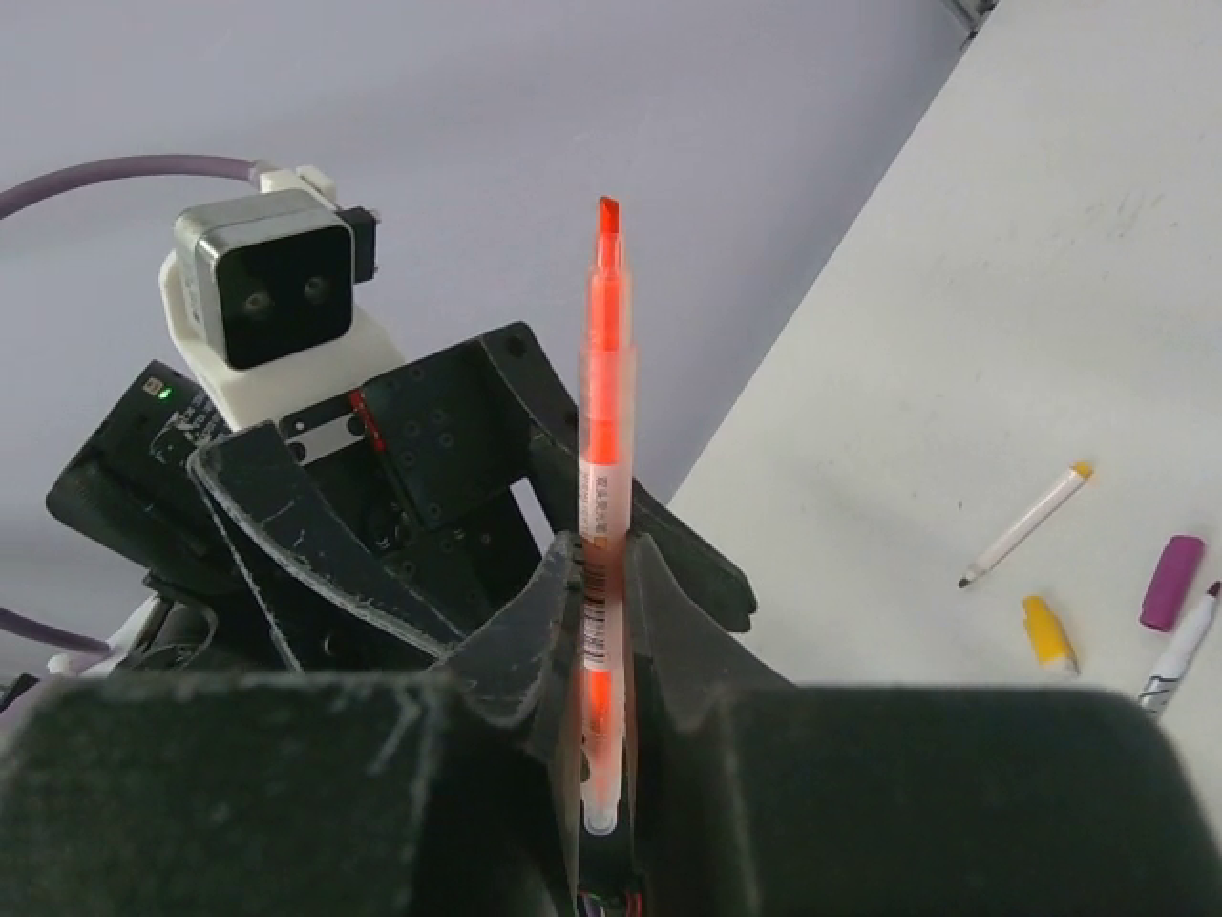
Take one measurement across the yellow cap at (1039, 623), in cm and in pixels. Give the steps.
Real size ~ 3.7 cm
Edge pixels: (1027, 599), (1062, 669)
Apparent size = sqrt((1062 - 1027)**2 + (669 - 599)**2) = 78 px
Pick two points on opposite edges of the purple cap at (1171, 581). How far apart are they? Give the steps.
Real size ~ 4.2 cm
Edge pixels: (1152, 628), (1189, 538)
Apparent size = sqrt((1189 - 1152)**2 + (628 - 538)**2) = 97 px
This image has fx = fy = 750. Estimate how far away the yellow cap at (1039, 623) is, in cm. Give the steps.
Depth = focal length * real size / apparent size = 750 * 3.7 / 78 = 35.6 cm
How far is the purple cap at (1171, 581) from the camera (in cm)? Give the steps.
Depth = focal length * real size / apparent size = 750 * 4.2 / 97 = 32.5 cm
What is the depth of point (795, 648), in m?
0.48
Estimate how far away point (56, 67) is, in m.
0.53
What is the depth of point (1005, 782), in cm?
3.2
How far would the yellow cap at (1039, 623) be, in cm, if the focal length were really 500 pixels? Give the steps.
Depth = focal length * real size / apparent size = 500 * 3.7 / 78 = 23.7 cm
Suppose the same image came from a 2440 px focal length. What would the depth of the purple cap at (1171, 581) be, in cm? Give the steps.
Depth = focal length * real size / apparent size = 2440 * 4.2 / 97 = 105.6 cm
